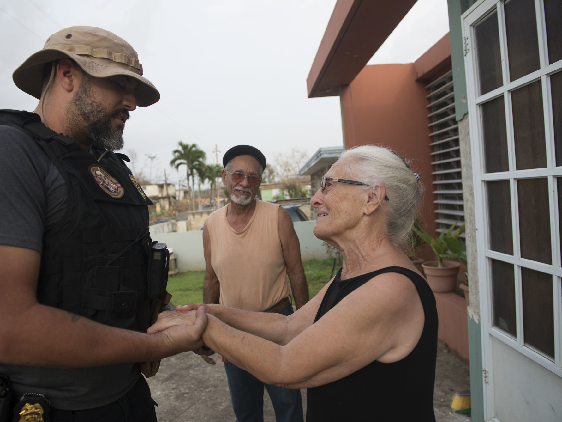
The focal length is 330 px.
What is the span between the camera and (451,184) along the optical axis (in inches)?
200

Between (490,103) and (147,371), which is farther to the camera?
(490,103)

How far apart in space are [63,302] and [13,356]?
226 millimetres

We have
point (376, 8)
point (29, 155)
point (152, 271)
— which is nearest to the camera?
point (29, 155)

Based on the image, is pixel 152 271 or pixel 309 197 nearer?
pixel 152 271

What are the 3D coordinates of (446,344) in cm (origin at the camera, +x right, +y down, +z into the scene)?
(191, 154, 387)

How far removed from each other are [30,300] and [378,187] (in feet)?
4.43

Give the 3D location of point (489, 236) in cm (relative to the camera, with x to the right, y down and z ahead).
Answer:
(139, 17, 224)

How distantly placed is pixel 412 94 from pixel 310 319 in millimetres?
4940

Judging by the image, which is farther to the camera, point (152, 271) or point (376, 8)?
point (376, 8)

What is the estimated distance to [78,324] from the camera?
108 cm

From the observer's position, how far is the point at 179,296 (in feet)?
20.4

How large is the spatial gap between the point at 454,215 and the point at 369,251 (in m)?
4.16

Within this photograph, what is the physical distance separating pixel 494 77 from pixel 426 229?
299 centimetres

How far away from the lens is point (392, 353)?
119 cm

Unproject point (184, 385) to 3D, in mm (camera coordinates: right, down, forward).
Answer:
(-1028, 1864, 3456)

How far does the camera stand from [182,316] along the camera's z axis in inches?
61.4

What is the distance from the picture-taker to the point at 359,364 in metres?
1.17

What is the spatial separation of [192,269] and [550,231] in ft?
26.8

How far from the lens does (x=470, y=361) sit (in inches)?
95.3

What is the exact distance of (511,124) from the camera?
1.95m

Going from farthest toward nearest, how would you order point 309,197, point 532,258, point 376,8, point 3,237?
point 309,197 > point 376,8 > point 532,258 > point 3,237

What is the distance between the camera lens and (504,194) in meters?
2.08
